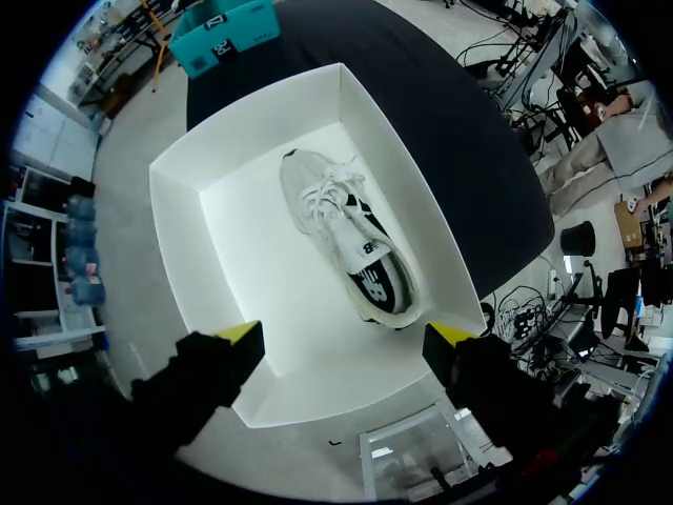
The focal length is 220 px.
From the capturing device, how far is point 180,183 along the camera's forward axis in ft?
0.947

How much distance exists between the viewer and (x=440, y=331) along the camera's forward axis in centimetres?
8.6

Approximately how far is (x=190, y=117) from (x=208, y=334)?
48.9cm

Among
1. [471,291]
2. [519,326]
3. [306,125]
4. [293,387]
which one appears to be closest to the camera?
[471,291]

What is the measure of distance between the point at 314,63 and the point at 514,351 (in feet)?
5.869

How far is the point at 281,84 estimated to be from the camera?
0.222 meters

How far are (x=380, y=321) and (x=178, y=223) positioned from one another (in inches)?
11.96

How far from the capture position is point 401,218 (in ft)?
1.062

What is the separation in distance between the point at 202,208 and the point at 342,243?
0.283m

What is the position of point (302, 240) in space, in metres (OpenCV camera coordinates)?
(-0.061, -0.012, 0.344)

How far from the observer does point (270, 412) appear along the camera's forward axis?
219 millimetres

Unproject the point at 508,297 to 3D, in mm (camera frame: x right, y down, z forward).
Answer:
(1046, 308, 1072)

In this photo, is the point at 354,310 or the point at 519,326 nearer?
the point at 354,310

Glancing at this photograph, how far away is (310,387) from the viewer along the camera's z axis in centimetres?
26.5

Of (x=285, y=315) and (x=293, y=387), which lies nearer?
(x=293, y=387)

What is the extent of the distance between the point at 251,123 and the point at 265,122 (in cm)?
2.2

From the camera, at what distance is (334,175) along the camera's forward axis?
26.5 cm

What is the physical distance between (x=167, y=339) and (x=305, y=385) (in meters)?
1.449

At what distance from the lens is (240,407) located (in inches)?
7.97

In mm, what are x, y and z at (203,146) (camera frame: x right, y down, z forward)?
(-200, -147, 253)

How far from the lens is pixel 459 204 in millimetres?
348

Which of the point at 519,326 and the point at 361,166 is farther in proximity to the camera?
the point at 519,326

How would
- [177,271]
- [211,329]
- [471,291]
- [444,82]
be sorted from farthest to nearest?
[444,82]
[211,329]
[177,271]
[471,291]
